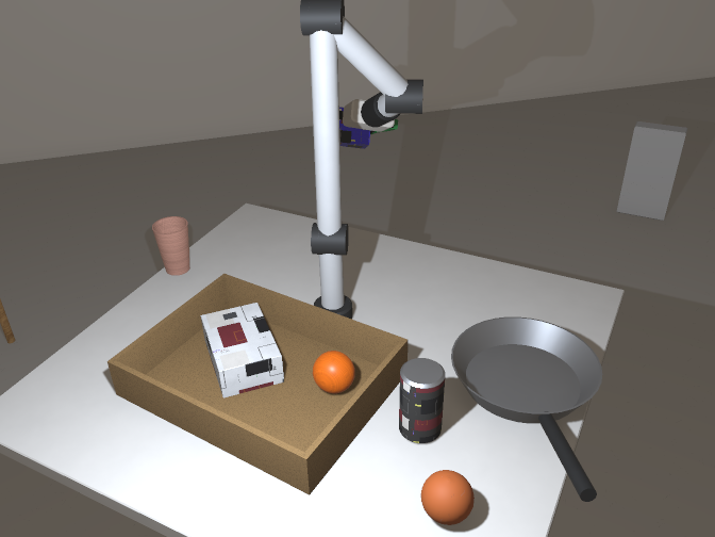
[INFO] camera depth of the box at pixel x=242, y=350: 1.17 meters
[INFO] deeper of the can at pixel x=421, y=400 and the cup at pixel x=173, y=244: The cup
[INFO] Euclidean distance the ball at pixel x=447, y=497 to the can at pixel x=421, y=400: 0.15 meters
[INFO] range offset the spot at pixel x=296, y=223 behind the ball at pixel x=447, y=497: 0.73 meters
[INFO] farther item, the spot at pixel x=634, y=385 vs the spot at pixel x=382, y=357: The spot at pixel x=634, y=385
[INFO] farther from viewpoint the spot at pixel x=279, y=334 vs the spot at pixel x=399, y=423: The spot at pixel x=279, y=334
